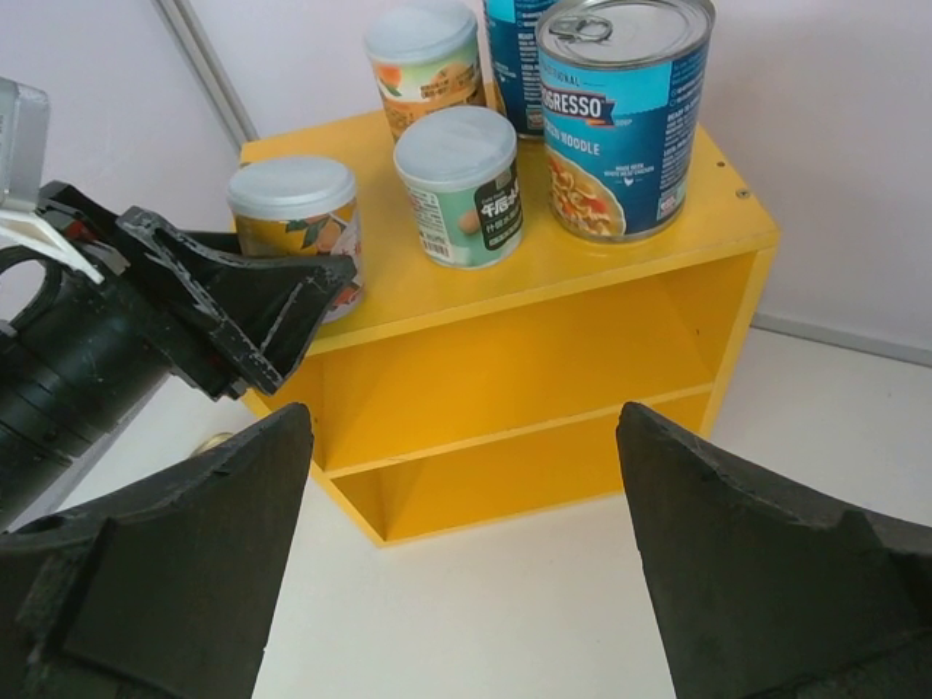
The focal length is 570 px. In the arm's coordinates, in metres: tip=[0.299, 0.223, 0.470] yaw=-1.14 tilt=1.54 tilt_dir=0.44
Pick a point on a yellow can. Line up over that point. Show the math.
Yellow can: at (293, 204)
Where the gripper would land: (550, 666)
Offset right in the image ≈ -0.094 m
Offset up in the image ≈ 0.151 m
Image right, in the arm's axes = (cos(yaw), sin(yaw)) = (cos(-1.14), sin(-1.14)) = (0.418, -0.909)
Image up, in the arm's axes = (-sin(yaw), cos(yaw)) = (0.909, 0.418)
Move = offset right × image right + offset up × image up = -0.094 × (0.418, -0.909) + 0.151 × (0.909, 0.418) = (0.098, 0.149) m
Target = tip + move = (0.299, 0.223) + (0.098, 0.149) = (0.397, 0.372) m
Length of the move = √(0.098² + 0.149²) = 0.178 m
Already lined up (within 0.02 m)? 0.178 ≥ 0.02, so no
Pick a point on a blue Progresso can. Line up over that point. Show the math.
Blue Progresso can: at (510, 21)
Where the gripper would land: (550, 666)
Offset right in the image ≈ 0.023 m (measured parallel to the ground, though from here the point appears left of the landing spot)
Offset up in the image ≈ 0.296 m
Image right, in the arm's axes = (cos(yaw), sin(yaw)) = (cos(-1.14), sin(-1.14)) = (0.418, -0.909)
Image up, in the arm's axes = (-sin(yaw), cos(yaw)) = (0.909, 0.418)
Move = offset right × image right + offset up × image up = 0.023 × (0.418, -0.909) + 0.296 × (0.909, 0.418) = (0.279, 0.103) m
Target = tip + move = (0.299, 0.223) + (0.279, 0.103) = (0.578, 0.326) m
Length of the move = √(0.279² + 0.103²) = 0.297 m
Already lined up (within 0.02 m)? 0.297 ≥ 0.02, so no
